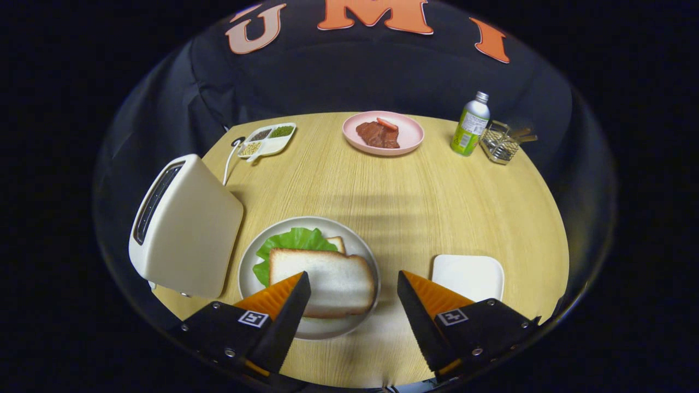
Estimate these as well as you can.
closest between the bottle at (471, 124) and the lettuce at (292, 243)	lettuce
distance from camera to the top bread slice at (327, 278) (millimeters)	185
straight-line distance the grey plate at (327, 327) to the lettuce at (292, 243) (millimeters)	142
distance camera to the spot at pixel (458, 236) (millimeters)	262
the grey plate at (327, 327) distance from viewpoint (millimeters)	172
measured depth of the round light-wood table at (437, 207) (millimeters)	299
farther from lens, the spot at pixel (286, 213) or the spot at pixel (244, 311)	spot at pixel (286, 213)
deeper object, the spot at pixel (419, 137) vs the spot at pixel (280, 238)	spot at pixel (419, 137)
